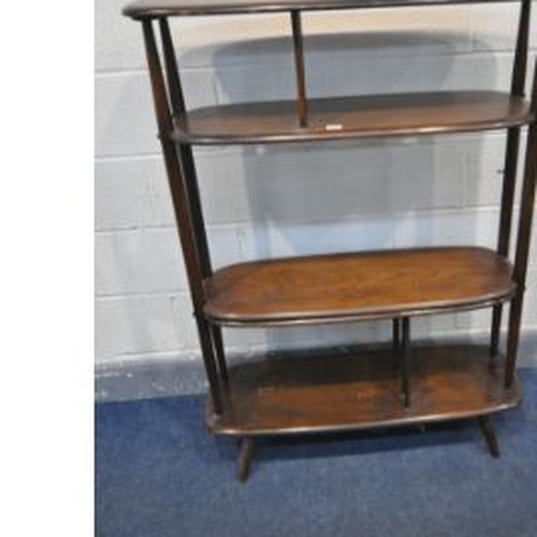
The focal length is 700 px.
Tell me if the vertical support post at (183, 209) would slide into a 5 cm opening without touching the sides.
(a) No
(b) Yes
b
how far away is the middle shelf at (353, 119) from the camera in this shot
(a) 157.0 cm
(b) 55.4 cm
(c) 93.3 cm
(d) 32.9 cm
a
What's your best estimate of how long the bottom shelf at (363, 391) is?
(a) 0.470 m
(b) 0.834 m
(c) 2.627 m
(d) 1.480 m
b
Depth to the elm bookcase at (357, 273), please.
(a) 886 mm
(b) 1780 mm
b
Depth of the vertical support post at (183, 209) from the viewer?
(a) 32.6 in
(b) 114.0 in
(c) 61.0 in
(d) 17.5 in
c
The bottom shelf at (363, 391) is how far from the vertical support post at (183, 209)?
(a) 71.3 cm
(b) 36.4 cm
a
